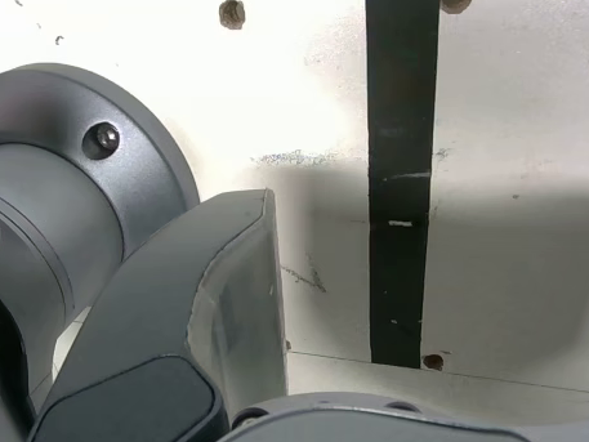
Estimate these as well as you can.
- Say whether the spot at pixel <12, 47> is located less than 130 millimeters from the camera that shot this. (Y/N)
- N
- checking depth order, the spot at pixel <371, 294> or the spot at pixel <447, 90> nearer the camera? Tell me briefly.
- Closer: the spot at pixel <447, 90>
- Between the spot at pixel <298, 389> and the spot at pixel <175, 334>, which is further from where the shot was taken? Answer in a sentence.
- The spot at pixel <298, 389>, it's more distant.
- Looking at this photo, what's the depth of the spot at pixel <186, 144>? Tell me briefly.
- Roughly 181 millimeters.
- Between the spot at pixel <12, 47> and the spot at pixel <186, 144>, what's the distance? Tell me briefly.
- roughly 72 millimeters
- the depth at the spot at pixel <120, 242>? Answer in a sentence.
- The camera is 180 millimeters from the spot at pixel <120, 242>.
